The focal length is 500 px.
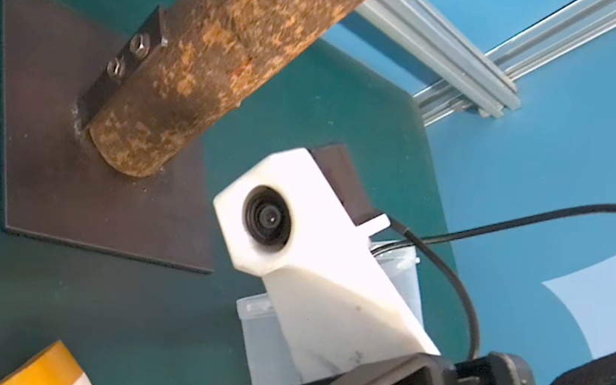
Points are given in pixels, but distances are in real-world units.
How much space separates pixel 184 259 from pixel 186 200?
0.035 m

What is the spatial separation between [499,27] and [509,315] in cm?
31.1

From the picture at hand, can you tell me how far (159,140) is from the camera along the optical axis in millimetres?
265

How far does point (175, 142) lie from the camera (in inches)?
10.76

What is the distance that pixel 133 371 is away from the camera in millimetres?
232

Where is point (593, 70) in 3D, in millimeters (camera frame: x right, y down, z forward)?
(292, -110, 685)

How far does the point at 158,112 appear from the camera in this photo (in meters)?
0.252

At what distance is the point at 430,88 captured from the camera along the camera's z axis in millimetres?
695

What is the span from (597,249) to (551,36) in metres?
0.226

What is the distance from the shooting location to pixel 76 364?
189mm

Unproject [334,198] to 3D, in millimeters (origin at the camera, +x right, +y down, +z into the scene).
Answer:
(6, 3, 161)

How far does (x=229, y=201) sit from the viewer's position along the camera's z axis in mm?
170

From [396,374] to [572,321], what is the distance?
57.8cm

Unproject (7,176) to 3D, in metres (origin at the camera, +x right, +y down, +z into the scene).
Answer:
(-0.136, -0.009, 0.211)

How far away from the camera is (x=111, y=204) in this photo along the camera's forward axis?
25.3 cm

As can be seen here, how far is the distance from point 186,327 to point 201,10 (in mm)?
148

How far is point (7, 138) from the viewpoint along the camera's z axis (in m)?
0.217
